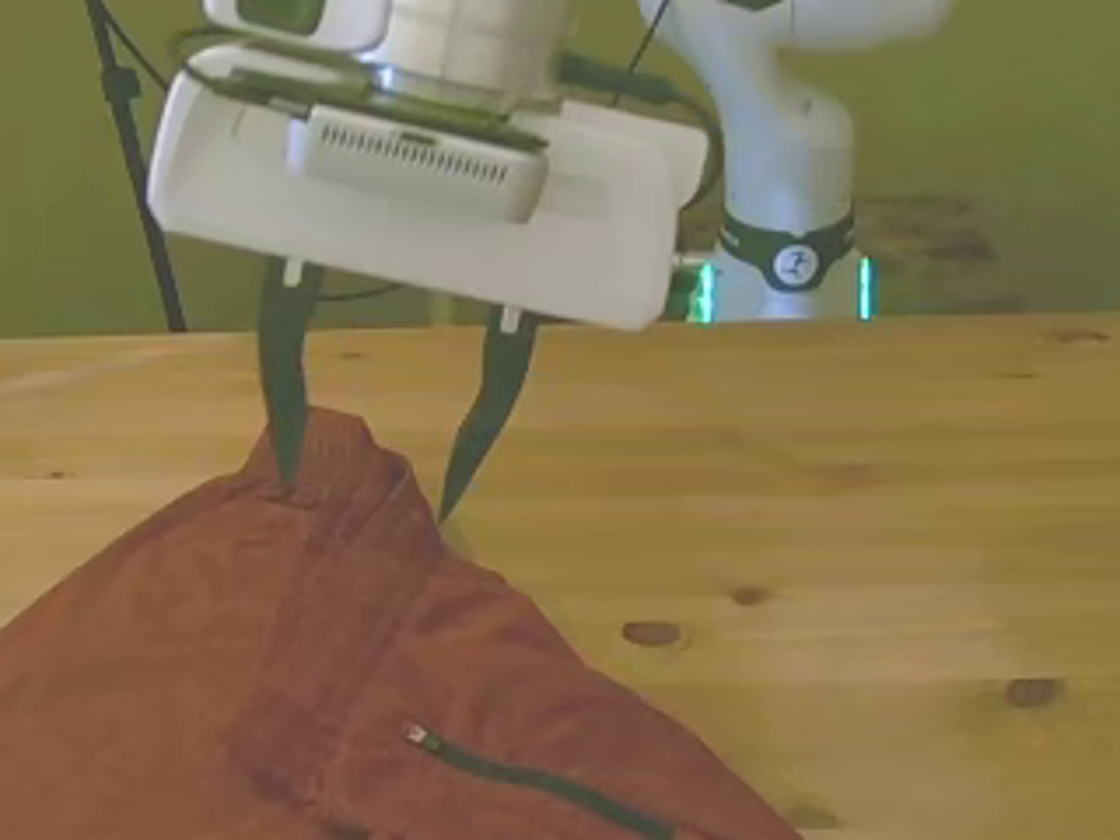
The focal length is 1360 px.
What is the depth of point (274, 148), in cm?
50.2
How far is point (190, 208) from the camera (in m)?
0.508
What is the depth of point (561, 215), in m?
0.510
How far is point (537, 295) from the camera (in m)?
0.520
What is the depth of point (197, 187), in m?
0.506
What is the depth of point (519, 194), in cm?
50.9
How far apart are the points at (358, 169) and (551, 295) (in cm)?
8.6
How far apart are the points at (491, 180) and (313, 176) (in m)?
0.066
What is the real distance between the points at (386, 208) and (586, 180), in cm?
7.5
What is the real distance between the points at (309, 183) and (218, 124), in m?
0.039
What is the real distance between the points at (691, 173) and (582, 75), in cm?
5.5
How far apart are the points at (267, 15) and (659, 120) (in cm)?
14.7
